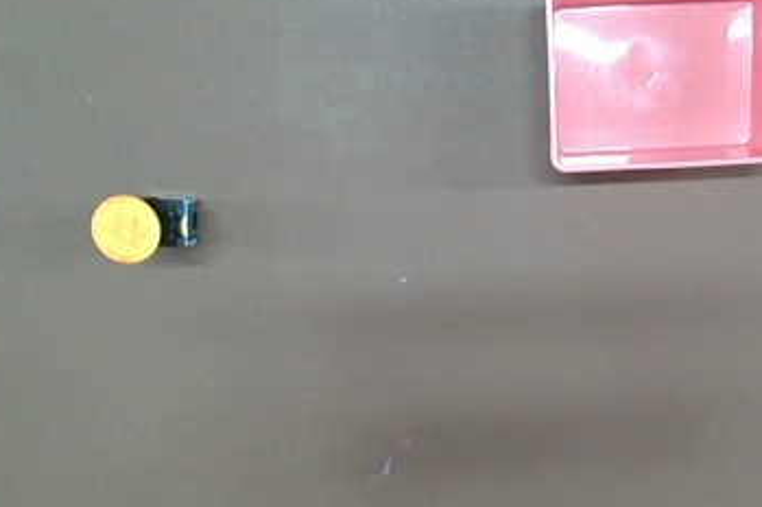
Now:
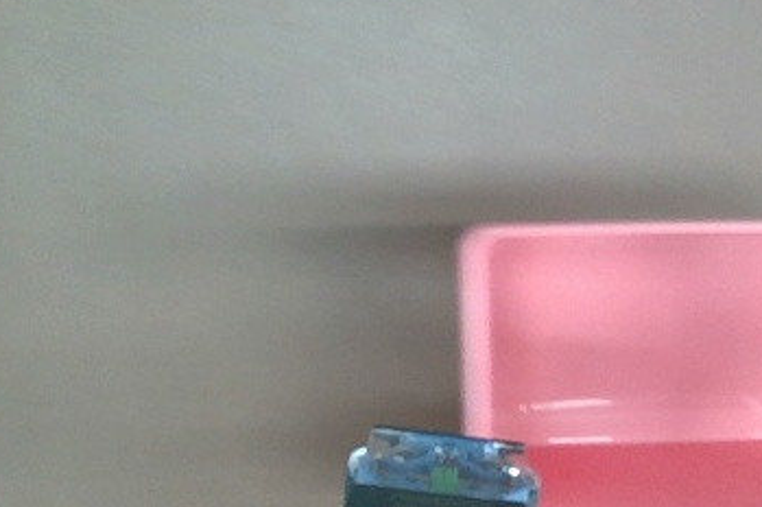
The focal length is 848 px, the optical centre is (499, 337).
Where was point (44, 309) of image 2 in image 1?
[278, 66]
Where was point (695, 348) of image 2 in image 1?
[686, 81]
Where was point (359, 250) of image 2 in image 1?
[472, 21]
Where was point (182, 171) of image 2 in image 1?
out of view
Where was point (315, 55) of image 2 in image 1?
out of view
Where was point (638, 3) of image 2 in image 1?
out of view
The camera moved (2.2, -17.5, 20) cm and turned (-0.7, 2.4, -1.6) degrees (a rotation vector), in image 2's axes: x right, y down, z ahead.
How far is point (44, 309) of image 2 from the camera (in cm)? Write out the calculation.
Same point in image 1: (278, 66)
Lens distortion: small
Corrected for the turn = (278, 66) rotated by (0.7, -2.4, 1.6) degrees = (247, 45)
Parallax in y = 45 − 309 = -264 px
Pixels from centre = 45 − 337 = -292 px
Depth = (focal length × move down − pixels from centre × move ahead) / parallax = (848 × (-17.5) − (-292) × 20) / (-264) = (-14840 − (-5840)) / (-264) = -9000 / (-264) = 34.1 cm
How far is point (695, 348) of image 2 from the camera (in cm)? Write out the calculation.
Same point in image 1: (686, 81)
Lens distortion: small
Corrected for the turn = (686, 81) rotated by (0.7, -2.4, 1.6) degrees = (657, 77)
Parallax in y = 77 − 348 = -271 px
Pixels from centre = 77 − 337 = -260 px
Depth = (focal length × move down − pixels from centre × move ahead) / parallax = (848 × (-17.5) − (-260) × 20) / (-271) = (-14840 − (-5200)) / (-271) = -9640 / (-271) = 35.6 cm
